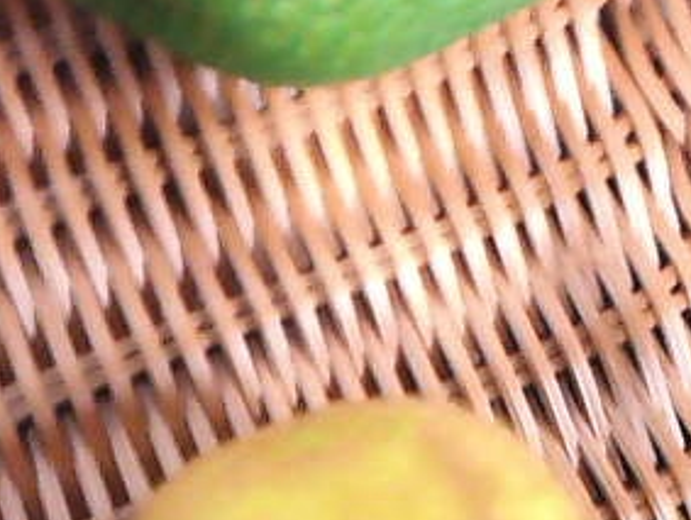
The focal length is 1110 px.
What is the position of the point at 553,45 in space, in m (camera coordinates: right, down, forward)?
(0.030, -0.031, 0.165)

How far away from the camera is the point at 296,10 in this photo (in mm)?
122

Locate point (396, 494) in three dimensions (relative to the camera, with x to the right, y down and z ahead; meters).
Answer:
(0.005, 0.022, 0.105)

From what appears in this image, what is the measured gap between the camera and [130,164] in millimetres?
155

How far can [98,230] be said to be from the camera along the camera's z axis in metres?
0.153

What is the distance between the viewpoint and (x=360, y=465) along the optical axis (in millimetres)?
108

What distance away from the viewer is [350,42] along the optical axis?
0.417ft

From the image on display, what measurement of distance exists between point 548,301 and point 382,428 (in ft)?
0.176

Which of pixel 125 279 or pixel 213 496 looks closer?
pixel 213 496

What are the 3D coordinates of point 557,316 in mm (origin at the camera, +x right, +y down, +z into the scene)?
(30, 8, 159)

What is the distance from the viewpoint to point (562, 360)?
0.158 metres

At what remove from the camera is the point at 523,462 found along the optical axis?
0.112 meters

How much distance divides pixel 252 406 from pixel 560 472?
0.145 feet

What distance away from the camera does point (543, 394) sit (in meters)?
0.157

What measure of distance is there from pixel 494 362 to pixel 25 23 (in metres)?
0.081

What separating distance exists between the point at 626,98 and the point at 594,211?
17 mm

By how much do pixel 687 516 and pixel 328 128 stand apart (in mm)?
75

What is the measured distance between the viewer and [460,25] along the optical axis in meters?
0.132

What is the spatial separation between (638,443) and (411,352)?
0.114ft

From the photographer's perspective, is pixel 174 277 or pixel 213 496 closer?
pixel 213 496

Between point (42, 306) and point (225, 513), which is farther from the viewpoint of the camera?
point (42, 306)
